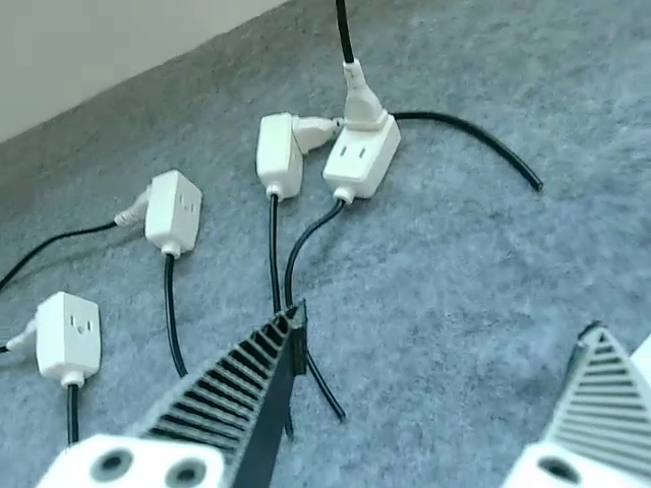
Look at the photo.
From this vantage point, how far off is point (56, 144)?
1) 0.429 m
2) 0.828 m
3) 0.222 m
1
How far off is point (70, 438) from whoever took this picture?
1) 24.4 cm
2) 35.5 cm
1
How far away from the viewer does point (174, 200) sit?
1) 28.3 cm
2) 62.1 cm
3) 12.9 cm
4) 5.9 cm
1
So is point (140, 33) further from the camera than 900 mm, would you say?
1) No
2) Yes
1
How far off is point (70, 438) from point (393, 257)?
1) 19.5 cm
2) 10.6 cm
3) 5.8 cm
1
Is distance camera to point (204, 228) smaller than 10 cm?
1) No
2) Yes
1
